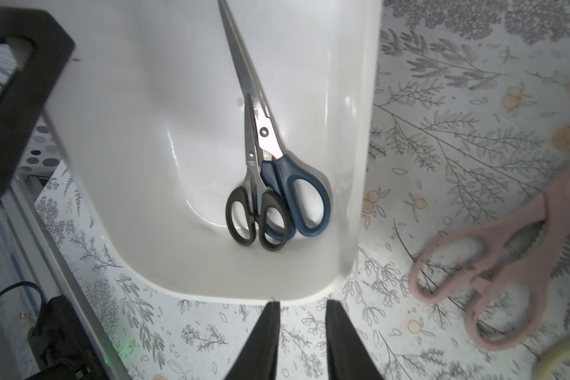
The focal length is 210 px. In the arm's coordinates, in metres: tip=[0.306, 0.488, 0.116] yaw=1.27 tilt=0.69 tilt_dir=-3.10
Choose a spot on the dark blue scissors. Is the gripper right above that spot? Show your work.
Dark blue scissors: at (278, 172)
Where the gripper would land: (323, 286)
Offset right in the picture ≈ -0.036 m
Offset up in the picture ≈ 0.075 m
Picture right, in the arm's axes = (cos(yaw), sin(yaw)) = (cos(1.27), sin(1.27)) = (0.296, 0.955)
Picture up, in the arm's axes = (-sin(yaw), cos(yaw)) = (-0.955, 0.296)
Move = offset right × picture right + offset up × picture up = -0.036 × (0.296, 0.955) + 0.075 × (-0.955, 0.296) = (-0.082, -0.012) m
New position = tip + move = (0.306, 0.488) + (-0.082, -0.012) = (0.224, 0.476) m
Distance to move = √((-0.082)² + (-0.012)²) = 0.083 m
Lined up (within 0.02 m)? 0.083 ≥ 0.02, so no
